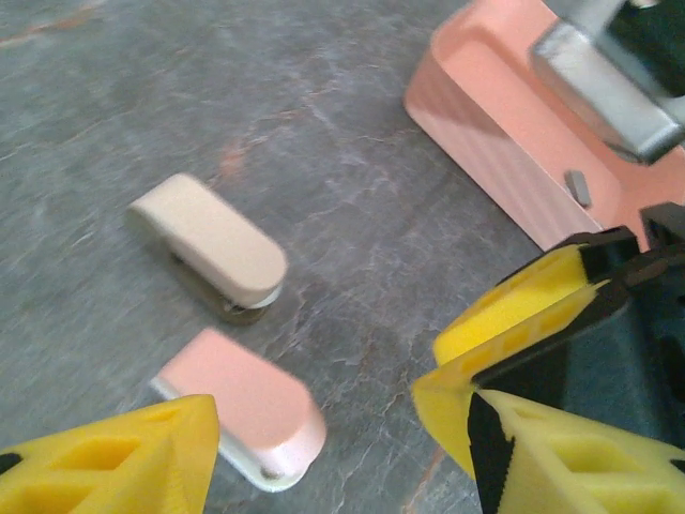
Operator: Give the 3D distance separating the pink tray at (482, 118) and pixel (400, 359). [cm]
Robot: 13.3 cm
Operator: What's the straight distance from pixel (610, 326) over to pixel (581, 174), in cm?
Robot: 25.4 cm
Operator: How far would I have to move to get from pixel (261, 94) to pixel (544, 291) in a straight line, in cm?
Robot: 17.1 cm
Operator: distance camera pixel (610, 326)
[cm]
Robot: 8.3 cm
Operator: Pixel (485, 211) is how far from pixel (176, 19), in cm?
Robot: 20.5 cm
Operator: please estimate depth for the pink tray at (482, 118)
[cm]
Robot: 22.4 cm
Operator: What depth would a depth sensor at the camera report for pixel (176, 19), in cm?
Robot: 22.2 cm
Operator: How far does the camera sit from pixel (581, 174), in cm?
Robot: 29.5 cm
